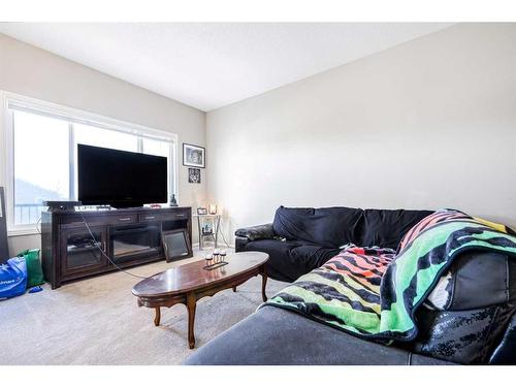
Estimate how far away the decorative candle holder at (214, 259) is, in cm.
211.3
